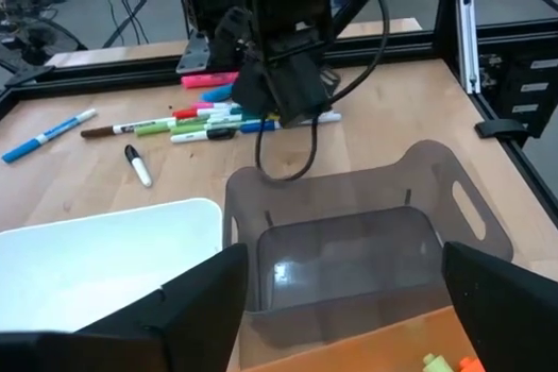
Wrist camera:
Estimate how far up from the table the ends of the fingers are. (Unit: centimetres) The drop is 19 centimeters.
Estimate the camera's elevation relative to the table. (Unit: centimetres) The camera is at 28 centimeters.
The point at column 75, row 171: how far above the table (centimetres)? Its height is 0 centimeters.
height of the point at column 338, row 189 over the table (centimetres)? It's 4 centimeters up.
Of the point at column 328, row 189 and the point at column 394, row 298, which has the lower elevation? The point at column 328, row 189 is lower.
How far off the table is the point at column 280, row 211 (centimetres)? Its height is 2 centimeters.
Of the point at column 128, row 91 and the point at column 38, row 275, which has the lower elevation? The point at column 128, row 91 is lower.
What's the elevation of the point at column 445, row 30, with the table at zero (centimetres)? It's 4 centimeters up.
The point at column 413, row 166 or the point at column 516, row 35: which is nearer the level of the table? It's the point at column 516, row 35.
